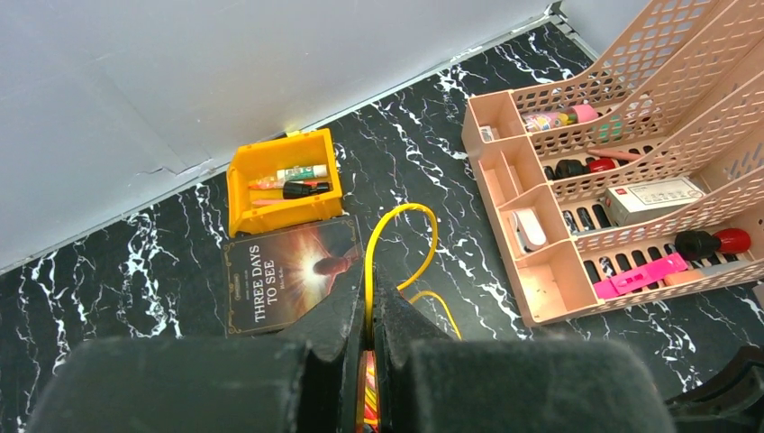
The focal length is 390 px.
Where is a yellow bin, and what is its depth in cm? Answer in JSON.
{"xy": [304, 149], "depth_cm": 60.2}
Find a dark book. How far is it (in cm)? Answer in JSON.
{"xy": [285, 263], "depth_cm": 57.1}
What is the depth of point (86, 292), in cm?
58.9
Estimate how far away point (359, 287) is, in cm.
11.2
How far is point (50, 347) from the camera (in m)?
0.558
